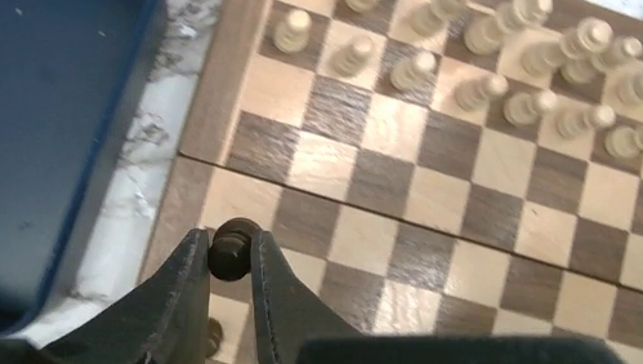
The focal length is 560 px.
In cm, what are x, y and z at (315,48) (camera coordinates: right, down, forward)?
(-0.4, -6.7, 28.1)

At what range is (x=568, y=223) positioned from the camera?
0.306m

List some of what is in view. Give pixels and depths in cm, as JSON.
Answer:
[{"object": "dark blue box", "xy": [28, 112], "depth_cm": 26.9}]

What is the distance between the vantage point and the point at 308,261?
0.896 ft

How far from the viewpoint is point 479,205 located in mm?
295

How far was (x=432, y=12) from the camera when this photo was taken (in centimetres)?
27.7

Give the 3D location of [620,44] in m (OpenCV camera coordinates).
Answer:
(0.138, -0.064, 0.273)

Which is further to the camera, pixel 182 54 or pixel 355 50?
pixel 182 54

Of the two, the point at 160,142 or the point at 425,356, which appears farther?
the point at 160,142

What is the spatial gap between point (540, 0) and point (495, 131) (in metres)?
0.072

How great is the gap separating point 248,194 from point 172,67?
82mm

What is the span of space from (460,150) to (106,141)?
17.5 cm

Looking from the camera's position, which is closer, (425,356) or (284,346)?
(425,356)

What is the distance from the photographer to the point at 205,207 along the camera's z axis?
0.263 meters

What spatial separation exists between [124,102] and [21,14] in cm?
8.7

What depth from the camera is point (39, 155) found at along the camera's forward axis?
26.9 cm

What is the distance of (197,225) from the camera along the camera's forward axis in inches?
10.32

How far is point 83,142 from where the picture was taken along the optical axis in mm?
274
